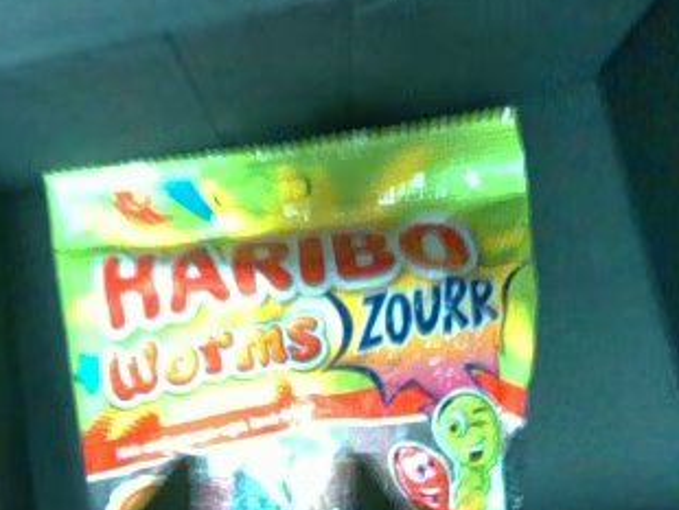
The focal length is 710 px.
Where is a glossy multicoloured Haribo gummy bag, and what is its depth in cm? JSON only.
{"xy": [301, 283], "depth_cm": 18.5}
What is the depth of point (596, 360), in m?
0.19
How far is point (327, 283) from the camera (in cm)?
18.4
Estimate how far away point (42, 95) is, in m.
0.15
